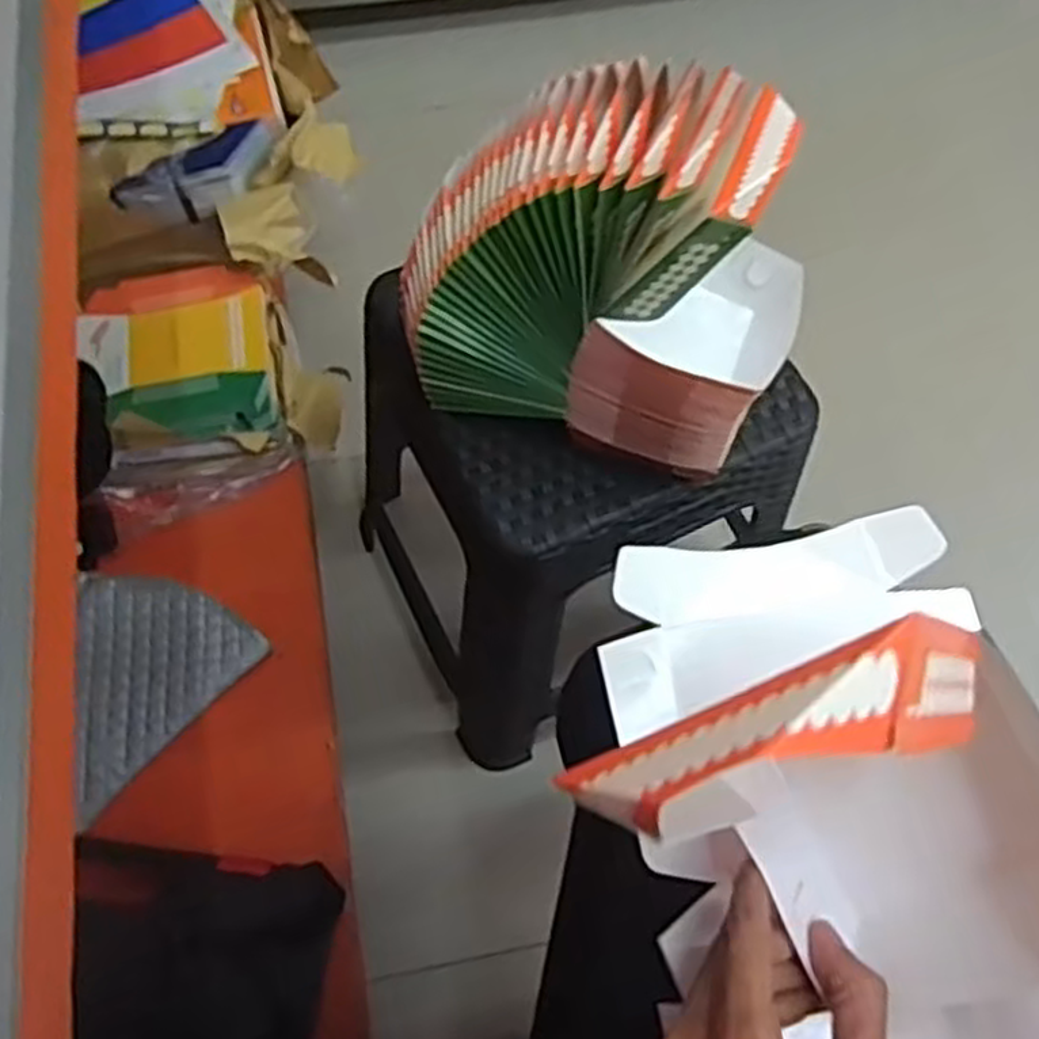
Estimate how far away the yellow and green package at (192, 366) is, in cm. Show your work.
Endpoints: (78, 354), (272, 354)
Real span ≈ 18.8 cm
Span in the image = 272 - 78 = 194 px
Focal length ≈ 960 px
Distance from the camera = focal length * real span / span in the image = 960 * 18.8 / 194 = 93.0 cm
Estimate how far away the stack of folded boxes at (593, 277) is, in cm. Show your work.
Endpoints: (633, 59), (635, 457)
Real span ≈ 23.9 cm
Span in the image = sqrt((635 - 633)^2 + (457 - 59)^2) = 398 px
Distance from the camera = focal length * real span / span in the image = 960 * 23.9 / 398 = 57.6 cm
